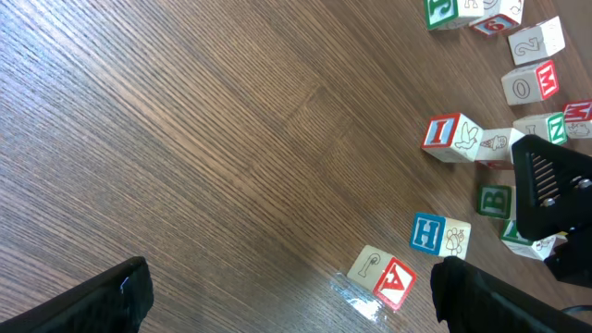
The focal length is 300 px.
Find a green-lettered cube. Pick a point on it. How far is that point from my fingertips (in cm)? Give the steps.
Where the fingertips would meet: pixel (293, 273), depth: about 9.5 cm
Green-lettered cube: pixel (496, 198), depth: about 26.7 cm
Forward = object depth - fingertip depth = 26.7 - 9.5 = 17.2 cm
Right of the fingertips: about 18.0 cm
Down from the fingertips: about -0.6 cm
Straight-line distance = sqrt(forward^2 + right^2 + down^2) = sqrt(17.2^2 + 18.0^2 + (-0.6)^2) = 24.9 cm
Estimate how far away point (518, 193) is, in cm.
21.7
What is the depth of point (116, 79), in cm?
16.1
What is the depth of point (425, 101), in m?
0.25
